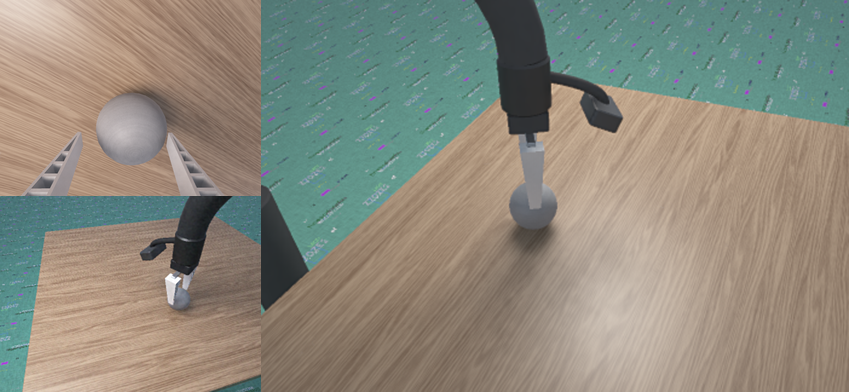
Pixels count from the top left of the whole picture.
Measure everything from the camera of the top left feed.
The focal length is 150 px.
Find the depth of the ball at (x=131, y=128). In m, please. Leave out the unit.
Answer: 0.114
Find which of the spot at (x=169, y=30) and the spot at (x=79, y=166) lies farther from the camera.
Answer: spot at (x=79, y=166)
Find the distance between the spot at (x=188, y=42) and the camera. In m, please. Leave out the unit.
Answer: 0.147
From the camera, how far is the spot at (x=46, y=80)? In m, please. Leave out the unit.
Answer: 0.153
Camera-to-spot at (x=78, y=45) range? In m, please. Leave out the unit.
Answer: 0.140
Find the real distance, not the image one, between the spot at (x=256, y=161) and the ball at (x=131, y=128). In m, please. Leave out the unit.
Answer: 0.245
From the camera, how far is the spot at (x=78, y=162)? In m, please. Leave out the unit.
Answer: 0.208
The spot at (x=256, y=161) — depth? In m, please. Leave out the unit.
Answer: 0.239
